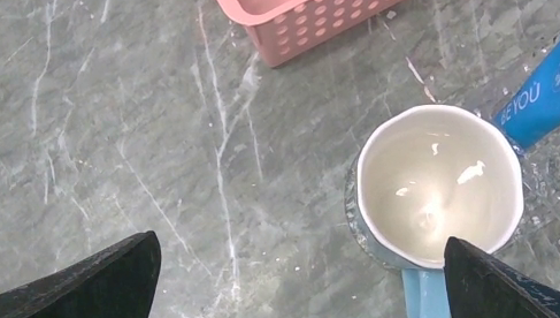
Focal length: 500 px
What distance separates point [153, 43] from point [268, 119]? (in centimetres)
11.3 cm
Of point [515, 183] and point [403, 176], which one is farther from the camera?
point [403, 176]
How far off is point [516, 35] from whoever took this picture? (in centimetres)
37.6 cm
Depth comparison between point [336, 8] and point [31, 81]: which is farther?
point [31, 81]
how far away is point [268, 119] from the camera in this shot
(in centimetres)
38.0 cm
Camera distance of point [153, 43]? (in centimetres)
40.7 cm
